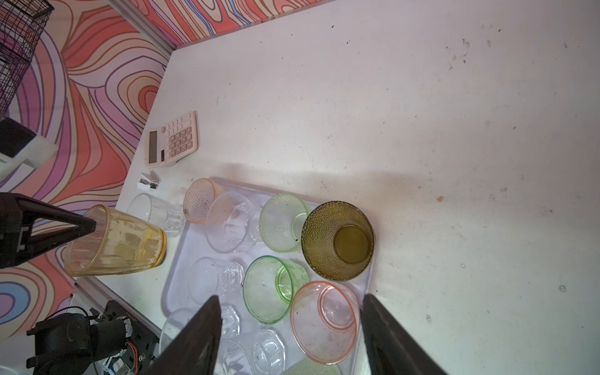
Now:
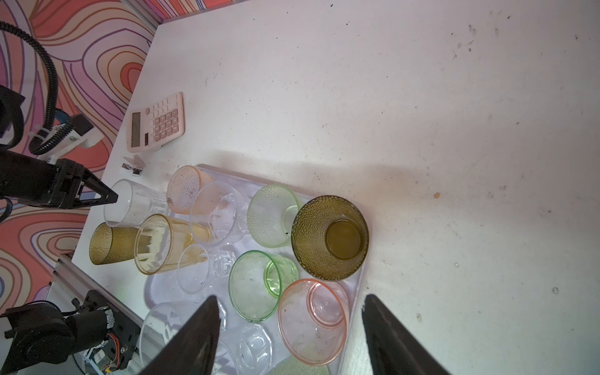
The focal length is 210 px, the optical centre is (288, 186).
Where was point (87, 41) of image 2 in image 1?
[110, 68]
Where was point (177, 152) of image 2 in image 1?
[191, 166]
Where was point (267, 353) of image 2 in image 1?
[280, 359]
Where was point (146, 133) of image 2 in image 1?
[162, 150]
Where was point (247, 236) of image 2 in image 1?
[259, 243]
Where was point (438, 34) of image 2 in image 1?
[434, 48]
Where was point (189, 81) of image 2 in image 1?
[201, 101]
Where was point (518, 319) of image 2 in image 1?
[527, 318]
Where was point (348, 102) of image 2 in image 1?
[351, 114]
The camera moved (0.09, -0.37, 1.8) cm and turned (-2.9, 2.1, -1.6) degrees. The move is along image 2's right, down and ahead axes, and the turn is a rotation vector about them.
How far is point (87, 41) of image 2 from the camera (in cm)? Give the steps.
In image 1: (110, 68)
Lens distortion: small, but non-square pixels can throw off triangulation
Depth ≈ 57.6 cm
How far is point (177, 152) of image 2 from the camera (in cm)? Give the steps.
In image 1: (191, 166)
Lens distortion: small
Corrected for the turn = (191, 166) rotated by (2.9, -2.1, 1.6) degrees = (182, 152)
Disparity in x = 182 - 177 = 5 px, too small to triangulate
Depth ≈ 48.5 cm
